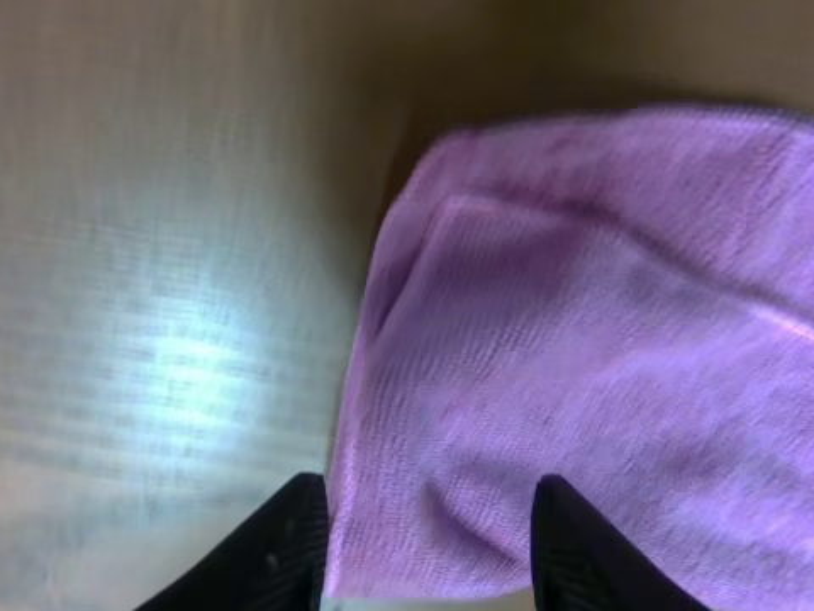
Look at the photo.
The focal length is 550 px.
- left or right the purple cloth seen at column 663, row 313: right
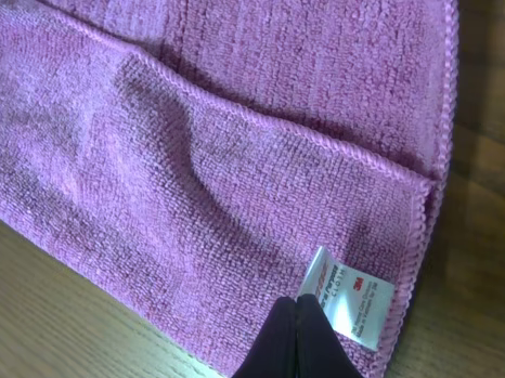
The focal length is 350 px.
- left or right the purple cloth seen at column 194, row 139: left
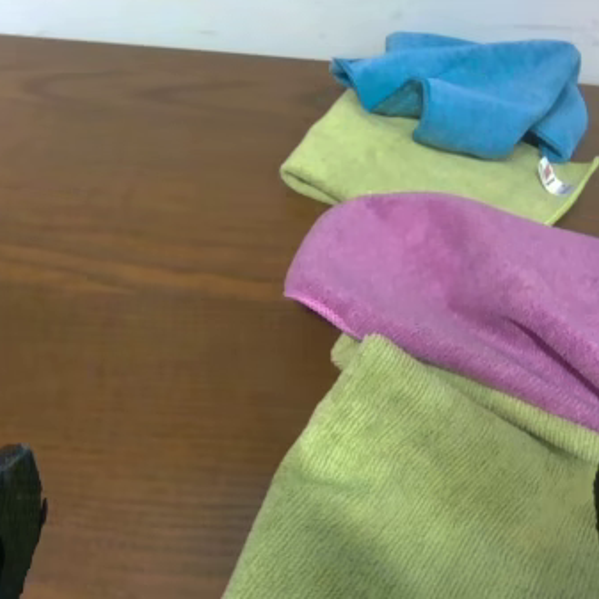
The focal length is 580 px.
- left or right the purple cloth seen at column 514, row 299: right
